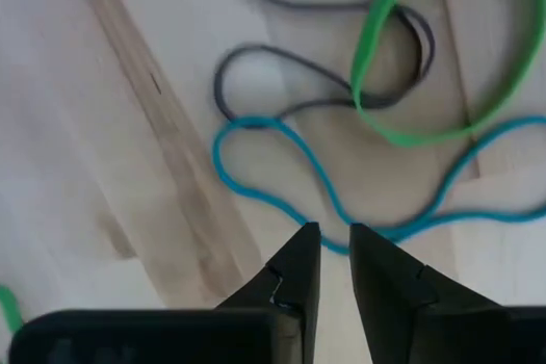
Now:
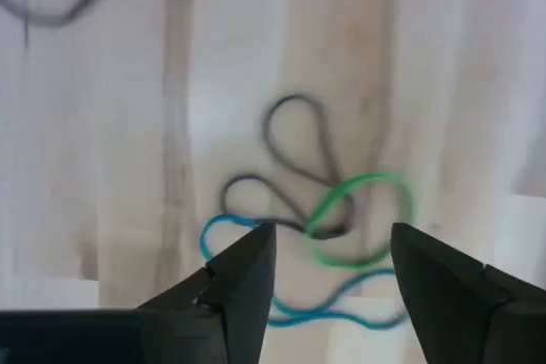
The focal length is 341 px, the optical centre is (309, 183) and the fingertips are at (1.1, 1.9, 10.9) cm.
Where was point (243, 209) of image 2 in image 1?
[252, 103]
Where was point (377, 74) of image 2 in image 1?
out of view
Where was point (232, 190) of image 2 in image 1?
[226, 82]
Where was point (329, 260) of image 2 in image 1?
[409, 135]
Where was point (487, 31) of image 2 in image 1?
out of view
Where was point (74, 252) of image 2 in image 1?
[99, 229]
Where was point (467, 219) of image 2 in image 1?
out of view
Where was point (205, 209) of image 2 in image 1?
[204, 123]
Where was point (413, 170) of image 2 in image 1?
out of view
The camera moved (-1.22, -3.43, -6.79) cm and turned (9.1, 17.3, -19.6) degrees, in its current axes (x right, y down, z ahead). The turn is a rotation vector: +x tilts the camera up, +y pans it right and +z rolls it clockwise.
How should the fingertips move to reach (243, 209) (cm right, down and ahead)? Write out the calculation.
In image 1: (252, 103)
Lens distortion: small
Corrected for the turn = (252, 103) rotated by (-9.1, -17.3, 19.6) degrees = (167, 120)
Disparity in y = 120 - 209 = -89 px
Pixels from centre = 120 - 183 = -63 px
Depth = (focal length * move down - pixels from centre * move ahead) / disparity = (341 * (-3.43) - (-63) * (-6.79)) / (-89) = (-1169.63 - 427.77) / (-89) = -1597.4 / (-89) = 17.9 cm
Right of the camera = (x - centre x) * depth / focal length = (243 - 309) * 17.9 / 341 = -3.5 cm
Down from the camera = (y - centre y) * depth / focal length = (209 - 183) * 17.9 / 341 = 1.4 cm
From the fingertips = (right, down, depth) - fingertips = (-3.5, 1.4, 17.9) - (1.1, 1.9, 10.9) = (-4.6, -0.5, 7.0) cm
Would closing now pinch that exact spot? no
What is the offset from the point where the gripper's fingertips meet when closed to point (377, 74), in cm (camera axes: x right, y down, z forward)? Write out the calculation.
In image 1: out of view, so can't triangulate
Estimated depth ~ 17.2 cm
Right of the camera = (x - centre x) * depth / focal length = (377 - 309) * 17.2 / 341 = 3.4 cm
Down from the camera = (y - centre y) * depth / focal length = (74 - 183) * 17.2 / 341 = -5.5 cm
From the fingertips = (right, down, depth) - fingertips = (3.4, -5.5, 17.2) - (1.1, 1.9, 10.9) = (2.3, -7.4, 6.3) cm
Would closing now pinch that exact spot? no
